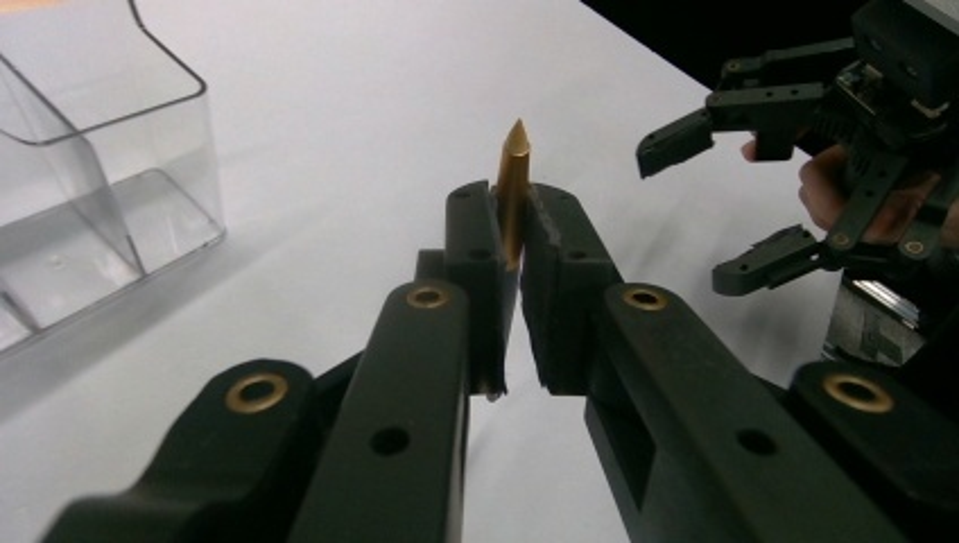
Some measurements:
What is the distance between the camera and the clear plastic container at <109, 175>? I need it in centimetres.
The clear plastic container at <109, 175> sits about 16.8 centimeters away.

